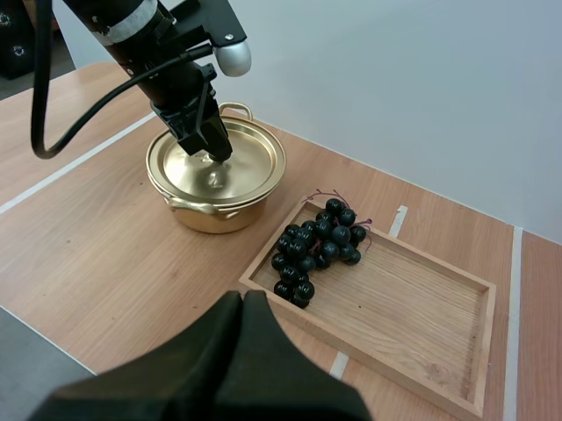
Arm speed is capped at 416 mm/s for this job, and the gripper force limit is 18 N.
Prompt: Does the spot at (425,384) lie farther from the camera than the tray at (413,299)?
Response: no

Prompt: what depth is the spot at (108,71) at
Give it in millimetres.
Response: 672

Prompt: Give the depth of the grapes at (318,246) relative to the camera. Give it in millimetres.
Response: 390

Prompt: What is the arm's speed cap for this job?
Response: 416 mm/s

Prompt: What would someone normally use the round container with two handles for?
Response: Cooking food

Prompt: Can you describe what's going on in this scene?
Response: A black robot gripper is reaching over a gold-coloured lidded pot on a wooden table. Next to it, a bunch of dark grapes lies in a shallow wooden tray. A plain pale wall stands behind the table.

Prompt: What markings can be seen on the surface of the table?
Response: There are pale, straight strips running across the wood-grain surface.

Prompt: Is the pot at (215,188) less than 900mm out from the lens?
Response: yes

